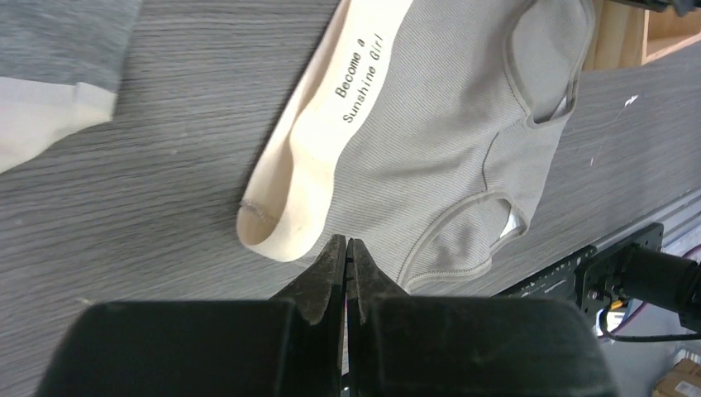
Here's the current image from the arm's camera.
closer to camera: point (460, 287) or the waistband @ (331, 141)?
the waistband @ (331, 141)
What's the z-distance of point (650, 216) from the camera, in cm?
The depth is 47.6 centimeters.
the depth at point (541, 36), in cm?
Around 27.5 centimeters.
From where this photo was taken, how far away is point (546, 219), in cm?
Maybe 34.2 centimeters.
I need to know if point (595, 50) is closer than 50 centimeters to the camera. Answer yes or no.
yes
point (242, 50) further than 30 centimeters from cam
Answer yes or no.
no
